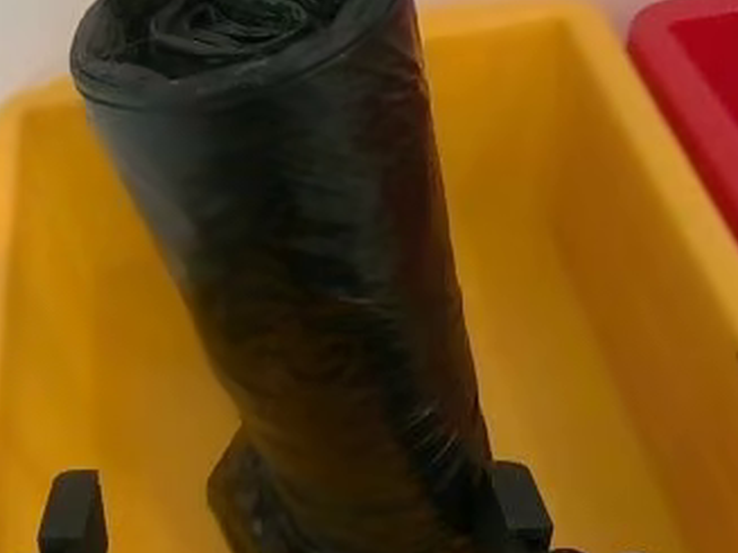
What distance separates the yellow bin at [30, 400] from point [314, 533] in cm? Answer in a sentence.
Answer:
Between the yellow bin at [30, 400] and point [314, 533], the distance is 9.0 cm.
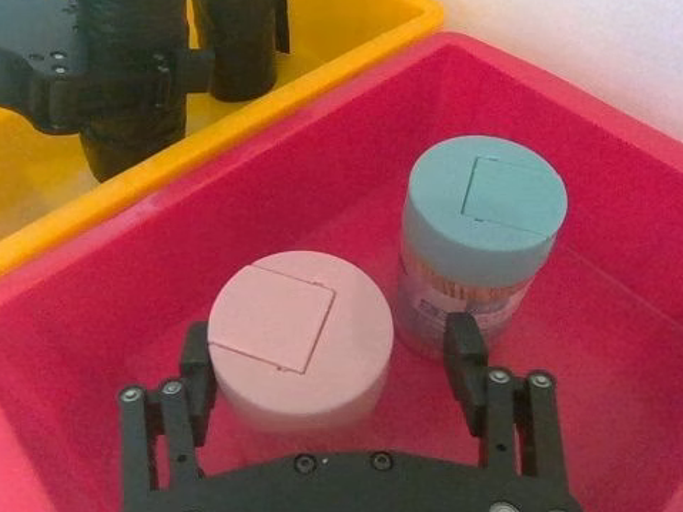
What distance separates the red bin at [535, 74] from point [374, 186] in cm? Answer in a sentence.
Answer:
Between the red bin at [535, 74] and point [374, 186], the distance is 8.7 cm.
